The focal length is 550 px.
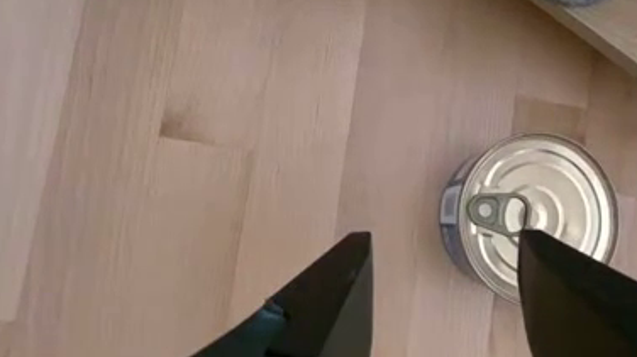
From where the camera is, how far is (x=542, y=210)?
0.847ft

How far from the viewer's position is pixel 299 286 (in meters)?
0.081

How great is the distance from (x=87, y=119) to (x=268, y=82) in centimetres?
9.0

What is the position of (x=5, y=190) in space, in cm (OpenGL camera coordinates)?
(-14.6, -0.5, -27.8)

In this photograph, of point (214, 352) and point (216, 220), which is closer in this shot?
point (214, 352)

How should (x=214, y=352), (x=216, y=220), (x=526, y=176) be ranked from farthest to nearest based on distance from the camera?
(x=216, y=220) > (x=526, y=176) > (x=214, y=352)

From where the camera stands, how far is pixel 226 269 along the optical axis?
0.933ft

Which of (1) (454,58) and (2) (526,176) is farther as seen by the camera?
(1) (454,58)

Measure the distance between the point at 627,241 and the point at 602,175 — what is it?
74 mm

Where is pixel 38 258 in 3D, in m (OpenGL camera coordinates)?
(-0.131, -0.037, -0.277)

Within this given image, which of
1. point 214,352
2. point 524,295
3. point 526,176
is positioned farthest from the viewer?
point 526,176

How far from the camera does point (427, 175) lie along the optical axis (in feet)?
0.977

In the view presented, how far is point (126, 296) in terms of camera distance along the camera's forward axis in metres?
0.279

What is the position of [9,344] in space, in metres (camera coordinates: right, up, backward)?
(-0.141, -0.076, -0.273)

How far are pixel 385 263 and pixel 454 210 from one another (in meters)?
0.050

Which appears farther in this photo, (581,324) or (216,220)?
(216,220)

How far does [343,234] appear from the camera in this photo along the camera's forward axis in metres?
0.291

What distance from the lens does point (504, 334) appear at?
0.295m

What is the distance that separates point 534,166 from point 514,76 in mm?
72

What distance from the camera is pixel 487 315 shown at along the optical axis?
11.60 inches

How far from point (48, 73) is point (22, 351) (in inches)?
5.20

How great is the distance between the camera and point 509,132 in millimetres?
304

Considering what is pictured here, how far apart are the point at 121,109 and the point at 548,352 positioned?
248 millimetres
